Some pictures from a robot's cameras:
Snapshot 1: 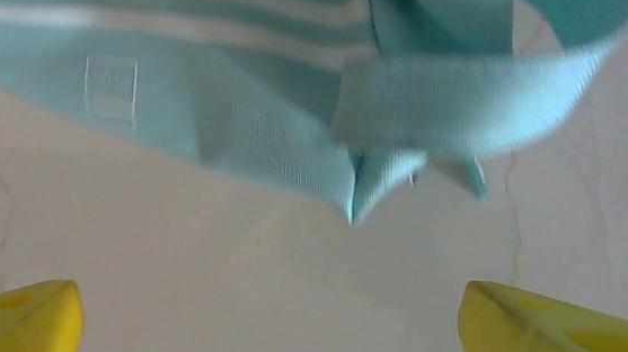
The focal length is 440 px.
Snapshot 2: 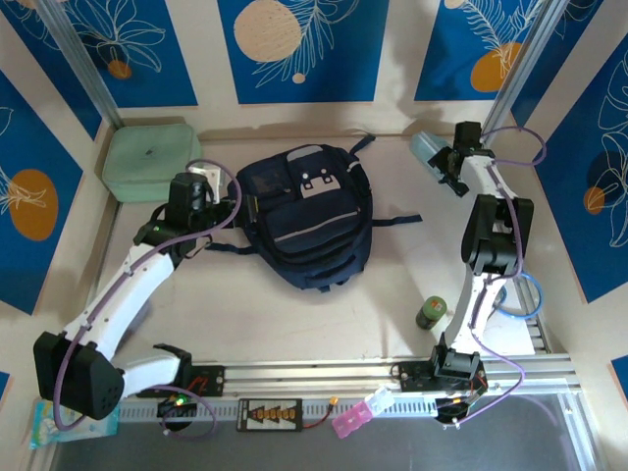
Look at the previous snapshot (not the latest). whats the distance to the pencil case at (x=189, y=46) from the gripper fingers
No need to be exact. 8 cm
